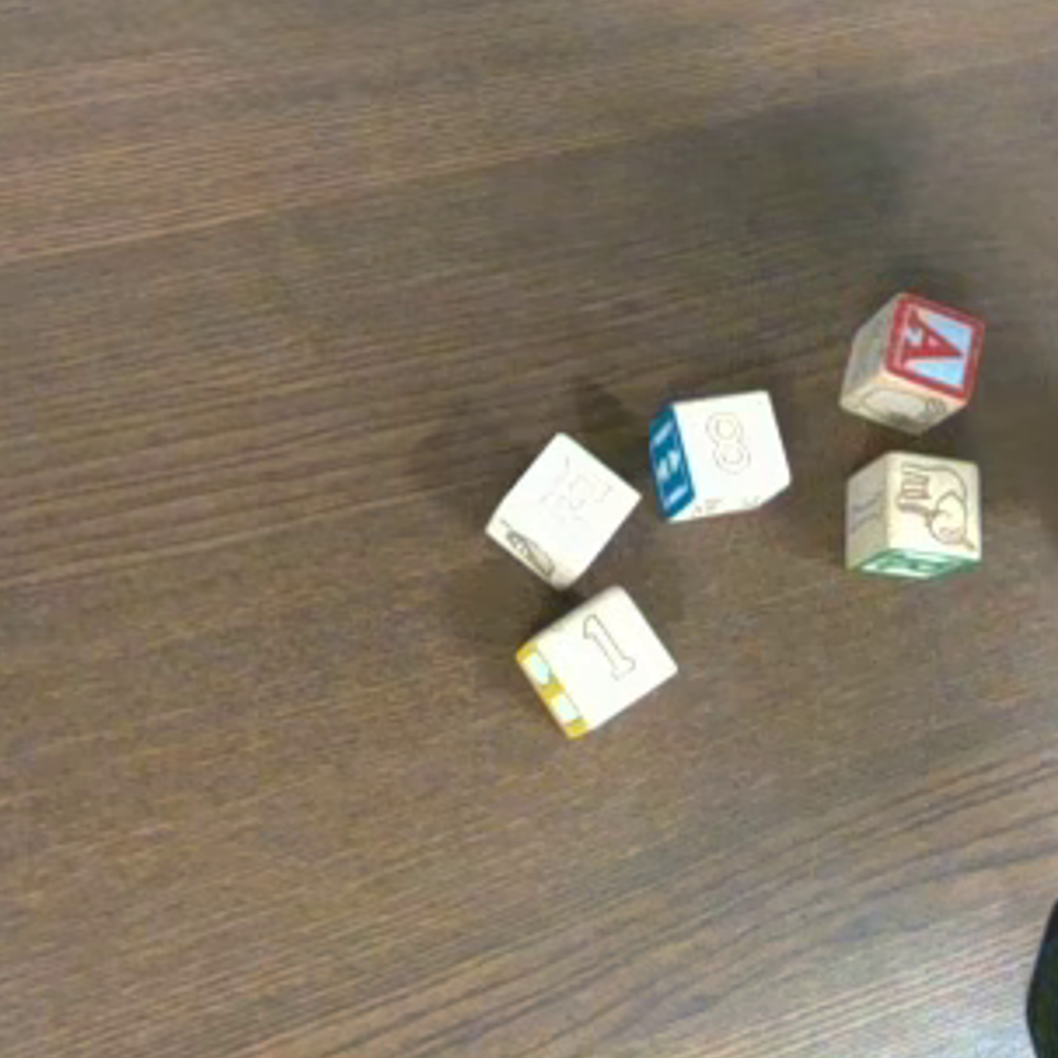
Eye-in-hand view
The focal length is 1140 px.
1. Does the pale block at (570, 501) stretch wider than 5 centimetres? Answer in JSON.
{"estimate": false}
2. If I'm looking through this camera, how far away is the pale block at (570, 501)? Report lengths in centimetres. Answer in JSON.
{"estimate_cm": 32.6}
